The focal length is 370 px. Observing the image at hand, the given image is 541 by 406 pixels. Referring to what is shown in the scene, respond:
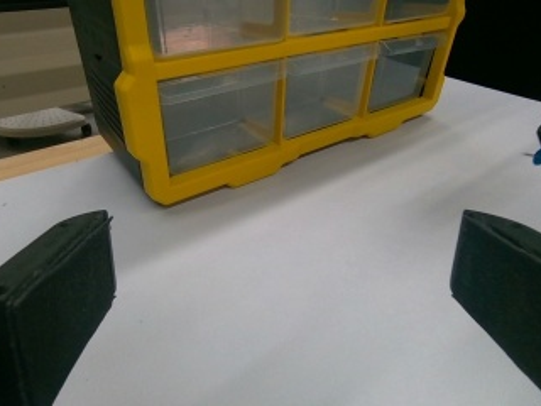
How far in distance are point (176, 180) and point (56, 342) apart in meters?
0.241

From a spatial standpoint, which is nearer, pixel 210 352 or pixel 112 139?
pixel 210 352

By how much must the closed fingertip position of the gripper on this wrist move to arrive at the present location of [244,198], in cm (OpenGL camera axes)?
(-2.4, 1.1, -21.2)

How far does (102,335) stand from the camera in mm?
206

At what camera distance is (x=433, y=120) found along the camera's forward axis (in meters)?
0.485

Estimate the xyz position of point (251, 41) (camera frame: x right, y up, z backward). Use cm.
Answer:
(-1.6, 12.6, -28.5)

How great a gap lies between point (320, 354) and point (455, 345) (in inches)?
3.06

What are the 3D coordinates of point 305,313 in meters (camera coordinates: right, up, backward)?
(0.021, -0.068, -0.227)

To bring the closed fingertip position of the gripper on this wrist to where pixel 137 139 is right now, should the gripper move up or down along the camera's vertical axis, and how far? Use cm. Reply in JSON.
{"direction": "up", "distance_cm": 5.2}

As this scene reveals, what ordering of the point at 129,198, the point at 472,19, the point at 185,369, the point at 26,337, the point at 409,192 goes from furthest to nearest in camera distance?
the point at 472,19 → the point at 409,192 → the point at 129,198 → the point at 185,369 → the point at 26,337

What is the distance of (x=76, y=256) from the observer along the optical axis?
0.227 ft

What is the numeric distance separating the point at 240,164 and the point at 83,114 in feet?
3.831

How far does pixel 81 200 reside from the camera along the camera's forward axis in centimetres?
31.2

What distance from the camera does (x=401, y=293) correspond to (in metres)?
0.245

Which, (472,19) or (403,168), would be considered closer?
(403,168)

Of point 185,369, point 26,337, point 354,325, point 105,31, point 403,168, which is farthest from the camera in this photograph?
point 403,168

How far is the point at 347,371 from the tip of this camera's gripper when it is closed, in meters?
0.124

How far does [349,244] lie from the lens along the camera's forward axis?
0.924ft

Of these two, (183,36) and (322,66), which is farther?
(322,66)

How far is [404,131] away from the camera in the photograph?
457 mm

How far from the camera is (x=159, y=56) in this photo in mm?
243

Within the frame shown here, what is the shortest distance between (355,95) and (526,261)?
0.363 meters

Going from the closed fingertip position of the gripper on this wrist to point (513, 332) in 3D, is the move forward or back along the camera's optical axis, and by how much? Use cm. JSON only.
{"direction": "back", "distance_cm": 3.9}

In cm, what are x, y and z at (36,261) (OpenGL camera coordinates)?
(-4.2, -1.0, -6.2)

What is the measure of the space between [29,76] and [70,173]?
3.368ft

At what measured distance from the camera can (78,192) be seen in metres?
0.323

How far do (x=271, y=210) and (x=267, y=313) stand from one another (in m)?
0.107
